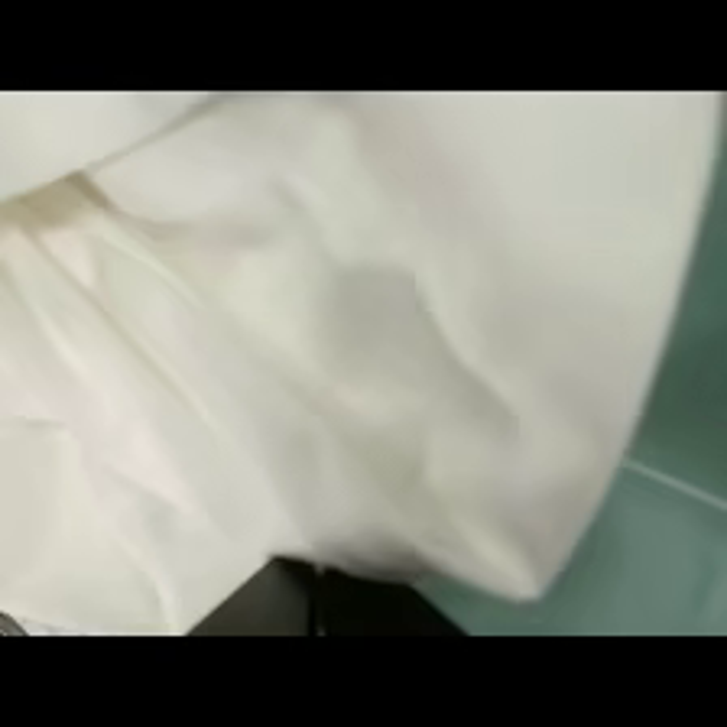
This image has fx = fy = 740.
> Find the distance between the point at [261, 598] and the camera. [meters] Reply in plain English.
Seen from the camera, the point at [261, 598] lies at a depth of 0.147 meters.
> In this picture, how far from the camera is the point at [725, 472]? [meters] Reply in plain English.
Along the camera's viewing axis, the point at [725, 472] is 0.130 meters out.
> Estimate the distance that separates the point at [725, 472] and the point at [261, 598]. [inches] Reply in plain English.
Between the point at [725, 472] and the point at [261, 598], the distance is 3.5 inches.
